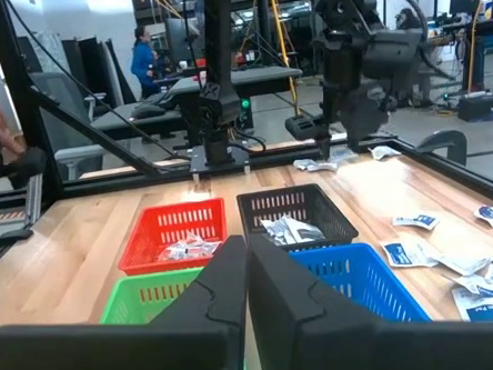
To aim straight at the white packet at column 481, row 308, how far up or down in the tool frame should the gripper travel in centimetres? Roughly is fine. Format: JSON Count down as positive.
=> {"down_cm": 15}
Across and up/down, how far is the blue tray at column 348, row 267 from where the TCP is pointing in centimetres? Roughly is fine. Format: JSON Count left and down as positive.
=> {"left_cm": -11, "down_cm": 13}
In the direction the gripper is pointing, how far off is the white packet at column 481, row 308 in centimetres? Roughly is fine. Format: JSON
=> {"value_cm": 16}
